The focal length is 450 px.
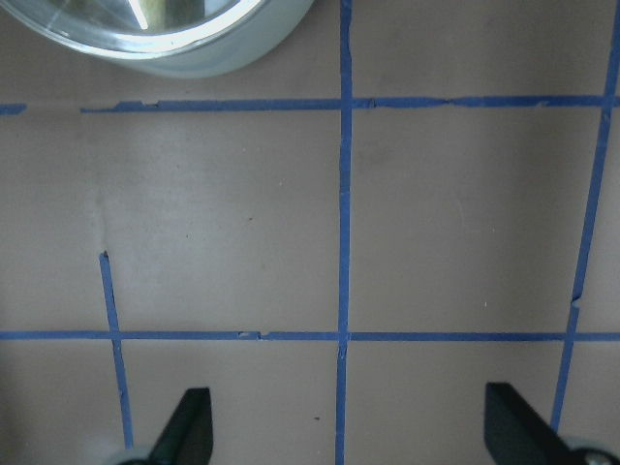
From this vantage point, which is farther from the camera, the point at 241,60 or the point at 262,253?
the point at 262,253

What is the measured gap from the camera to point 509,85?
0.40m

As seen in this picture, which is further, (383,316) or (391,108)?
(383,316)

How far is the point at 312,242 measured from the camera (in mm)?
448

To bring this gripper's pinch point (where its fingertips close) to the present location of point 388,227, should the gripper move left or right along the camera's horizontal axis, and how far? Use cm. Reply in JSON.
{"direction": "right", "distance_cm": 6.4}

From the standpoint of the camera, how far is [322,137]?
0.42 m

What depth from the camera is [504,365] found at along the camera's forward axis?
0.48m

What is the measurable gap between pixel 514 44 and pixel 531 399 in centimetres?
36.4

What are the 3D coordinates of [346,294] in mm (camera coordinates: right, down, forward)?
(35, 64, 462)

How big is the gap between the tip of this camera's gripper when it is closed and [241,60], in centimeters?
28.9

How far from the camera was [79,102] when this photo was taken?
0.42 meters

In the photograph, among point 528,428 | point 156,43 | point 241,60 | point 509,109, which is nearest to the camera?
point 528,428

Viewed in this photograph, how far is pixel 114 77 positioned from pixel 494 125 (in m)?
0.35

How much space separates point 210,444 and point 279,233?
0.31 meters

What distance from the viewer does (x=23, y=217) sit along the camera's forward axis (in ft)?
1.48

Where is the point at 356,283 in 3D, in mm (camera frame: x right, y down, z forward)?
(45, 52, 458)

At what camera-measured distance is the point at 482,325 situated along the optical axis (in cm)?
46.6

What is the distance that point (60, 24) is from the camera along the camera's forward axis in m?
0.29

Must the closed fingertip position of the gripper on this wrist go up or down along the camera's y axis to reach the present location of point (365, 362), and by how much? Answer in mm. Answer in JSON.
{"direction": "down", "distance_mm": 82}

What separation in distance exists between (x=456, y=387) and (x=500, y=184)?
0.22 m

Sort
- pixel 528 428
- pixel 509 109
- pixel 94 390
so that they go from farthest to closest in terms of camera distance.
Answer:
pixel 94 390, pixel 509 109, pixel 528 428

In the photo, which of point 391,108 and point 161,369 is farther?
point 161,369

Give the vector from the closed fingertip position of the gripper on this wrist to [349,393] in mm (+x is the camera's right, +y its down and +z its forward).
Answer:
(29, 119, 333)

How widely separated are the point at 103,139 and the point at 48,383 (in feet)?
0.93

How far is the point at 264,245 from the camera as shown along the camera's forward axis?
0.45m

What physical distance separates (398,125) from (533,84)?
0.405 feet

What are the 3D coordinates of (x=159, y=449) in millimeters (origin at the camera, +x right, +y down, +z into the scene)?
(-38, 53, 111)
